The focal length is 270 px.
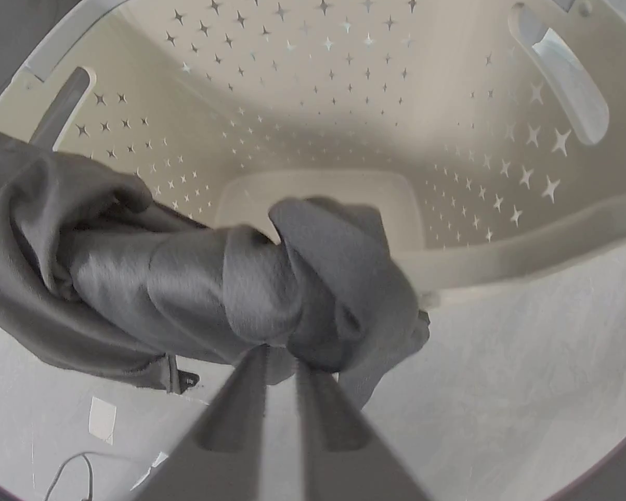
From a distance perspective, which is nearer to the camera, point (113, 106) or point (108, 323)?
point (108, 323)

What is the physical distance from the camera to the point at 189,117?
0.300m

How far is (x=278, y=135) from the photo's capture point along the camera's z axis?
36.4cm

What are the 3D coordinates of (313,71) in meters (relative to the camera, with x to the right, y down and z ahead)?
(0.005, -0.193, 0.253)

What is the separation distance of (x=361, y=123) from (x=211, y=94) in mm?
199

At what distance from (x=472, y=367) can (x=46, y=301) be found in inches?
17.30

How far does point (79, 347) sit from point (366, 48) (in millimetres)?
329

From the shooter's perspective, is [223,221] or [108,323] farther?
[223,221]

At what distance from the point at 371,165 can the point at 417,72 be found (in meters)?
0.187

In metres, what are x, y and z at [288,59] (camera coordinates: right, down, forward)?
(-0.021, -0.199, 0.239)

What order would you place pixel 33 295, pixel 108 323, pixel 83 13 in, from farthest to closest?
pixel 83 13
pixel 108 323
pixel 33 295

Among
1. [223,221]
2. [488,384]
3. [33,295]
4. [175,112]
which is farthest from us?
[223,221]

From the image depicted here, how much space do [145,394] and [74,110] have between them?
16.69 inches

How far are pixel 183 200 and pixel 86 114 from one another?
184 mm

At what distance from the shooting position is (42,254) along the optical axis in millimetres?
67

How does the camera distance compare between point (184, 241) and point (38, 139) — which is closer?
point (184, 241)

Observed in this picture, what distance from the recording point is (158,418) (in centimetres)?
35.8

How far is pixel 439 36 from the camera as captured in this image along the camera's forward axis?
0.192 metres

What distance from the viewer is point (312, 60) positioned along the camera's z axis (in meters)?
0.239

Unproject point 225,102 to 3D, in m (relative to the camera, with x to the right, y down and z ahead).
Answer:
(-0.109, -0.187, 0.297)

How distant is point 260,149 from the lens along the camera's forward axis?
0.397m

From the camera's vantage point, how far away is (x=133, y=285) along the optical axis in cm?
7.9

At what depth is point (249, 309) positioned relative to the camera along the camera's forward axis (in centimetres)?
7.1
